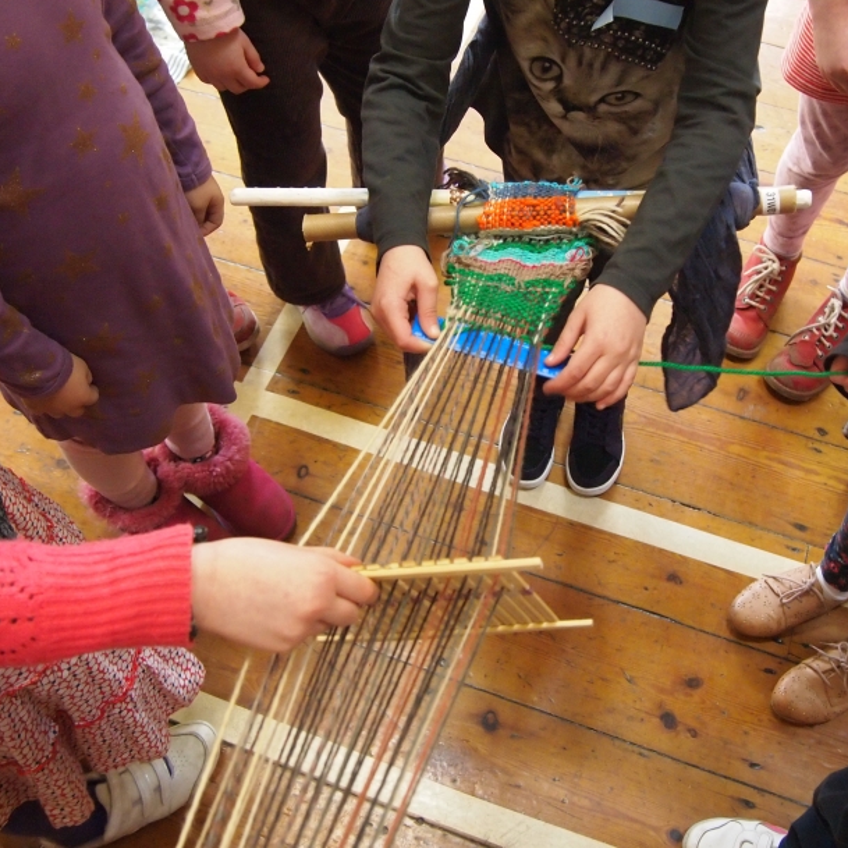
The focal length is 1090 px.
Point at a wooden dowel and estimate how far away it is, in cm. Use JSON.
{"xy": [471, 215], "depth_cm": 86.6}
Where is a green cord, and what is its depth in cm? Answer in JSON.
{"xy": [784, 372], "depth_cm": 96.1}
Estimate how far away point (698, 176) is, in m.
0.836
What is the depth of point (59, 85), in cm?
76.7
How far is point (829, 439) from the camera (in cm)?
137.0
